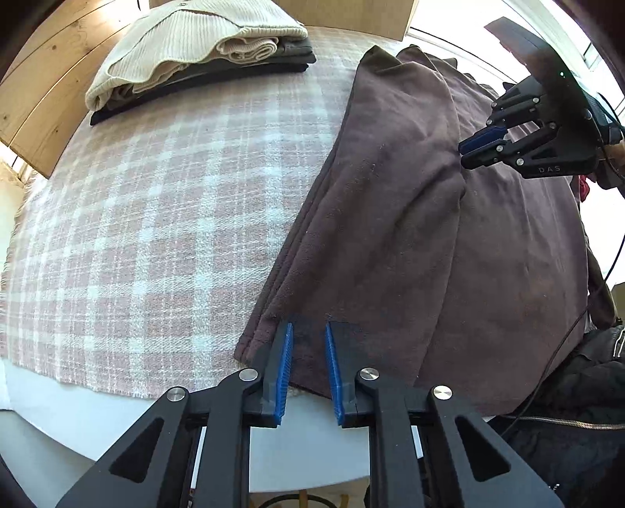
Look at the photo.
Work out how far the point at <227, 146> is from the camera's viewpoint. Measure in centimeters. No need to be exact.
The range from the camera to the point at <227, 146> is 16 centimeters.
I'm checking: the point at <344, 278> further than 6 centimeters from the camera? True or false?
True.
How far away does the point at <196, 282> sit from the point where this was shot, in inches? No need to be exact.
The point at <196, 282> sits 5 inches from the camera.
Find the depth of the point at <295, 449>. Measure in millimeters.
In camera coordinates, the point at <295, 449> has a depth of 99 millimeters.
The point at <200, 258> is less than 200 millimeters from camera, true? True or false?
True.
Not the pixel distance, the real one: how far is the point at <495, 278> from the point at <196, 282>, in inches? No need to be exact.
The point at <495, 278> and the point at <196, 282> are 8 inches apart.
